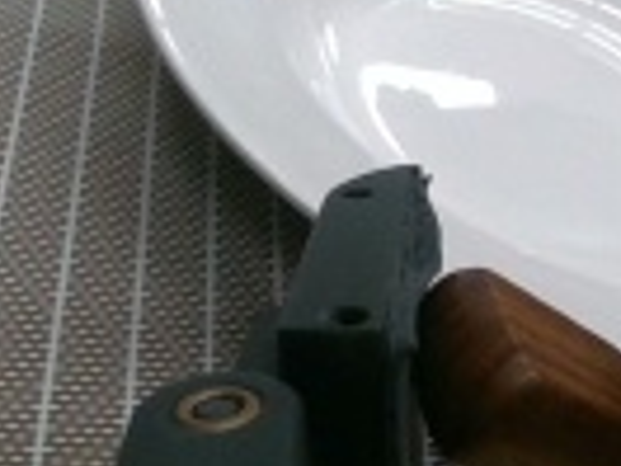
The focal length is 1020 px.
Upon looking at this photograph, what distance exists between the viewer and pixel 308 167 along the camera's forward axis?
0.174m

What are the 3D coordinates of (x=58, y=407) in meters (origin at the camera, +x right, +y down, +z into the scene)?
(-0.039, 0.028, 0.172)

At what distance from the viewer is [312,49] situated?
0.237 m

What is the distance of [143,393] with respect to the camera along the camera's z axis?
17.7cm

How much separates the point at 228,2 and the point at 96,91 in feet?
0.124

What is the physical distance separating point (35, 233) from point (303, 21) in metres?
0.081

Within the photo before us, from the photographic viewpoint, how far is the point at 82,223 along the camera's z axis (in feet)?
0.658

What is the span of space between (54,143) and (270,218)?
0.044 m

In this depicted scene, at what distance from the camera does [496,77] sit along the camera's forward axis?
259mm

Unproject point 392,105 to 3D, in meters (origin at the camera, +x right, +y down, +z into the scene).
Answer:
(0.020, -0.030, 0.241)

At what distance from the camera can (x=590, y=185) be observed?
23.7cm

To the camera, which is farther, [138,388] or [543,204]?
[543,204]

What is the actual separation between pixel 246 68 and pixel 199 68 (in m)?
0.012

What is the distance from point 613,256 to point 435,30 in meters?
0.081

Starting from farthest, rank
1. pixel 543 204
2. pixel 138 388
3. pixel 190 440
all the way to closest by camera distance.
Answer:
pixel 543 204
pixel 138 388
pixel 190 440

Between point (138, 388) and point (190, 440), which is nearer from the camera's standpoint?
point (190, 440)

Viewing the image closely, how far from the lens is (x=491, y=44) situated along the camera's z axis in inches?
10.53

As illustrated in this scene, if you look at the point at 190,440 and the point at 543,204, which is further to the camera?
the point at 543,204

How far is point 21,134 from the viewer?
0.698 feet

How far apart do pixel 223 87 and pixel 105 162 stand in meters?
0.041

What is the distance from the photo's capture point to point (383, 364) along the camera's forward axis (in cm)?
7.9

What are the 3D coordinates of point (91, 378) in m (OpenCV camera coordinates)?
(-0.035, 0.024, 0.177)

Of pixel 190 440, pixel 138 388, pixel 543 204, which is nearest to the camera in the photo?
pixel 190 440
